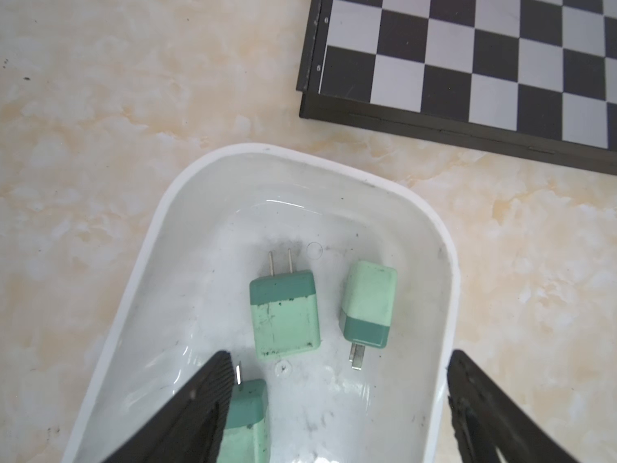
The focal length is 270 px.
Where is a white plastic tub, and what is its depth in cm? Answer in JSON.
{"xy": [256, 200], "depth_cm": 20.2}
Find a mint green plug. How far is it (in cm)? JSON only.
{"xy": [245, 446], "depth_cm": 15.6}
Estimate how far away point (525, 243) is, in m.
0.220
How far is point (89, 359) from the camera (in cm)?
18.1
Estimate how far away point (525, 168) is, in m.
0.231
